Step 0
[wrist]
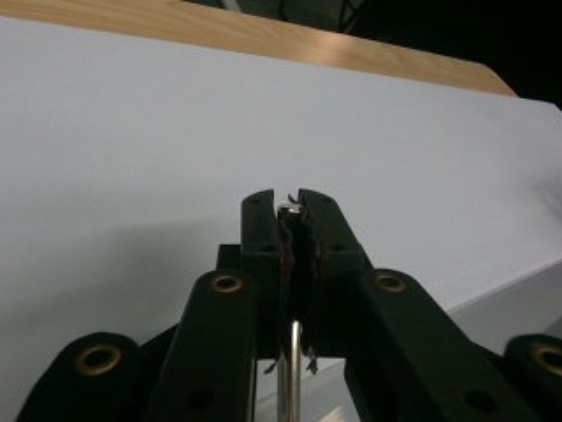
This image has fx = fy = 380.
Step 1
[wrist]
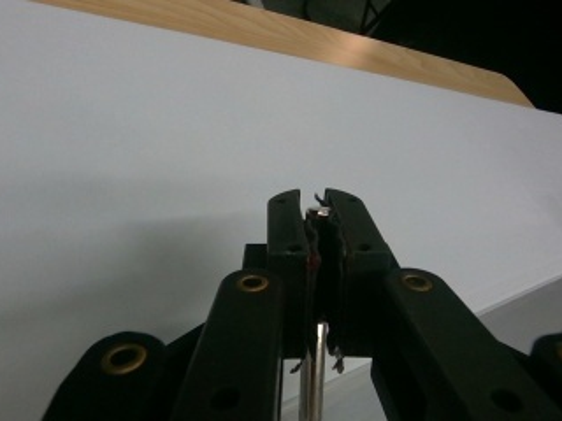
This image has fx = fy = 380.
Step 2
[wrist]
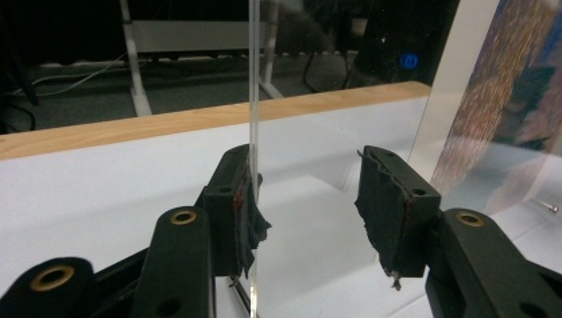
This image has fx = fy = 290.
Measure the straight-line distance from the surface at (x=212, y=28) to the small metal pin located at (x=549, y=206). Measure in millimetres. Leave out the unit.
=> 1711
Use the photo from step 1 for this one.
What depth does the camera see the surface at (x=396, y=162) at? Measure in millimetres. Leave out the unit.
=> 227
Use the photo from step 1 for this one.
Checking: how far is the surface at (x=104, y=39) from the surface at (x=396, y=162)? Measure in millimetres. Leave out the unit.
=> 165
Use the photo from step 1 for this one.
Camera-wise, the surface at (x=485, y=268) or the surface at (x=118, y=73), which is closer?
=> surface at (x=118, y=73)
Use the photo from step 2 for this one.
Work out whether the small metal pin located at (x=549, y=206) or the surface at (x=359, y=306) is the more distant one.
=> small metal pin located at (x=549, y=206)
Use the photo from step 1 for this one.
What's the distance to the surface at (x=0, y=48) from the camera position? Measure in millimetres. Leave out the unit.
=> 138
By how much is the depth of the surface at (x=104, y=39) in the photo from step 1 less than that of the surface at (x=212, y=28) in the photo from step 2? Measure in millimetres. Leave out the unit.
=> 1499
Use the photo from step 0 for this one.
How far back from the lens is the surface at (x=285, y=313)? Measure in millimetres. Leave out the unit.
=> 83
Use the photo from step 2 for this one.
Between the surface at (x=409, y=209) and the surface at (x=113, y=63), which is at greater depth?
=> surface at (x=113, y=63)
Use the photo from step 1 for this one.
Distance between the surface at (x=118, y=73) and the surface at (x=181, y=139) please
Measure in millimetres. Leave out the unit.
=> 41
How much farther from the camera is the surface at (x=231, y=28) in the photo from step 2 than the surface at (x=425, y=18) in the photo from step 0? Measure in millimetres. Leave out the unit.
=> 564
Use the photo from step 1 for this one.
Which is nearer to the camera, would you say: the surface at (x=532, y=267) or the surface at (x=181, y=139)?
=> surface at (x=181, y=139)
